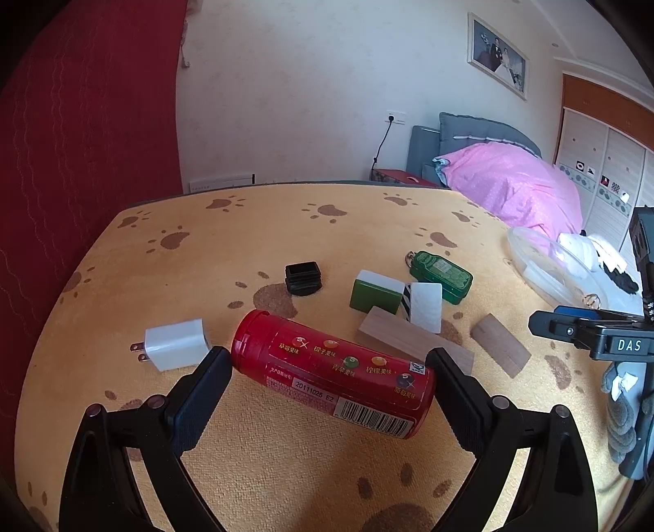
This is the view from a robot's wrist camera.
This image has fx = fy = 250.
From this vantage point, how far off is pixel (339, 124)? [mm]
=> approx. 1386 millimetres
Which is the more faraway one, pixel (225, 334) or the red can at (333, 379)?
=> pixel (225, 334)
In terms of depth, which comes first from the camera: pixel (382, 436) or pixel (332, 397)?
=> pixel (332, 397)
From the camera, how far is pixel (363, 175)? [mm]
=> approx. 1638 millimetres
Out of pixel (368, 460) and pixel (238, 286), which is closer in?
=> pixel (368, 460)
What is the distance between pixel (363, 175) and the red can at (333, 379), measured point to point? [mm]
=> approx. 1735 millimetres
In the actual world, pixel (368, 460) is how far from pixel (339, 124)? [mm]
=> approx. 1666 millimetres
